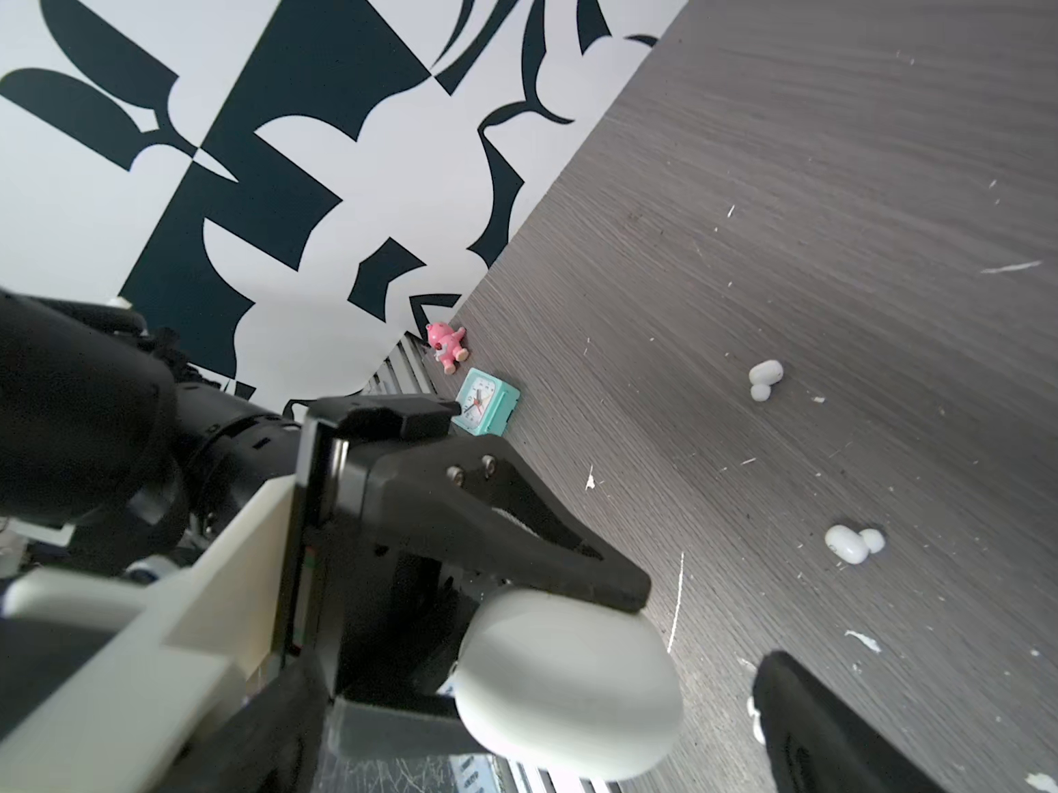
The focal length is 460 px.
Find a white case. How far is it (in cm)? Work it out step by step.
Location: (578, 698)
Endpoints: (456, 661), (683, 712)
Apparent span = sqrt((683 - 456)**2 + (712 - 661)**2) = 233 px
True span ~ 5.7 cm
Depth = focal length * true span / apparent span = 460 * 5.7 / 233 = 11.3 cm
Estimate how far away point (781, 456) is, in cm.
30.4
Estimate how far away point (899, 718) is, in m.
0.231
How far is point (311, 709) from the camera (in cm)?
8.9
